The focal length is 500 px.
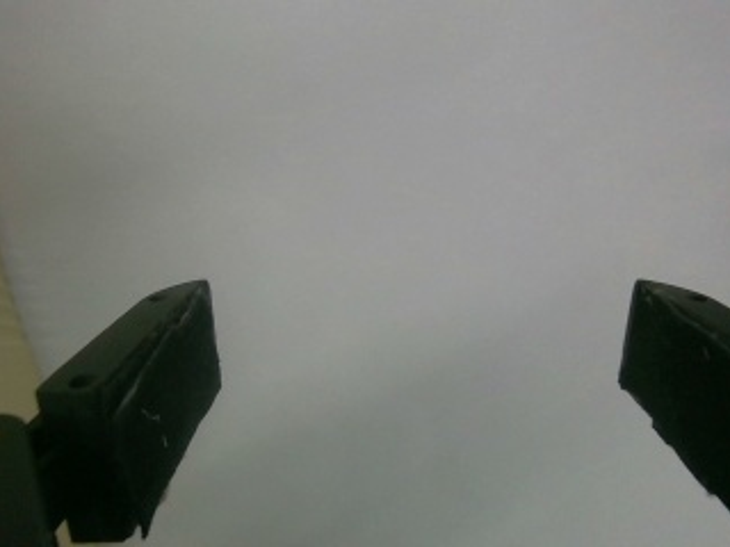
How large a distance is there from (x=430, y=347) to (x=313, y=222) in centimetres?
9.5

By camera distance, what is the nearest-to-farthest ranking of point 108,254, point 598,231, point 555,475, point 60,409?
point 60,409
point 108,254
point 555,475
point 598,231

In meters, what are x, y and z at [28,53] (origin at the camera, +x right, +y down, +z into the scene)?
(-0.169, -0.111, 0.249)

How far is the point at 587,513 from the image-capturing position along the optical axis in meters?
0.286

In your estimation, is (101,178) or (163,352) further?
(101,178)

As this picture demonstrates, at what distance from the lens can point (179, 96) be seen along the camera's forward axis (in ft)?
0.863

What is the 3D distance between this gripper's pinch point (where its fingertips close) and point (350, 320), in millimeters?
158

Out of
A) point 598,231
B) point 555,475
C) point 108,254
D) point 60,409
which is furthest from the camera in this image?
point 598,231

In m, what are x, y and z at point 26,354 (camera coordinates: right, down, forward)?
(-0.153, 0.037, 0.224)

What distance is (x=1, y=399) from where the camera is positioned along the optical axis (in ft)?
0.597

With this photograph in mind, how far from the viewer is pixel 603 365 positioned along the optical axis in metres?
0.300

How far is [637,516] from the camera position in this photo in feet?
0.961

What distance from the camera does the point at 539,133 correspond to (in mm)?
310

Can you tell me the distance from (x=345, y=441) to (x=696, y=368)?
20.8 centimetres

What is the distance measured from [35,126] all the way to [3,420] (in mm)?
236

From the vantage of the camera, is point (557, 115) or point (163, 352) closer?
point (163, 352)

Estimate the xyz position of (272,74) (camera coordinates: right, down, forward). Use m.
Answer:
(-0.051, -0.111, 0.276)

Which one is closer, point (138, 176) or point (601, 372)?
point (138, 176)

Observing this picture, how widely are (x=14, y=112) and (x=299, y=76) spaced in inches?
5.68

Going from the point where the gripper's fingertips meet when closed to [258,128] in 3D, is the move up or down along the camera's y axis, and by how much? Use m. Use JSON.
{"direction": "up", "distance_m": 0.087}

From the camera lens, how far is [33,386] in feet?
0.717

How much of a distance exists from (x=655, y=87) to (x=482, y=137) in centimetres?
14.0

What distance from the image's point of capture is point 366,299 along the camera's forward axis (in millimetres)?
272

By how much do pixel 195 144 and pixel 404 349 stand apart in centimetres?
15.7

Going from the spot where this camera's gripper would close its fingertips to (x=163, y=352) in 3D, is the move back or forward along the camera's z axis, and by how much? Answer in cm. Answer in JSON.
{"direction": "back", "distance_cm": 3.8}

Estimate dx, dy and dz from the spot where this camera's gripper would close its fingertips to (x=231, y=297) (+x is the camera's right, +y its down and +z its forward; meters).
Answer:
(-0.080, 0.005, 0.143)

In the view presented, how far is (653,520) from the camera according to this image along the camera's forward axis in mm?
295
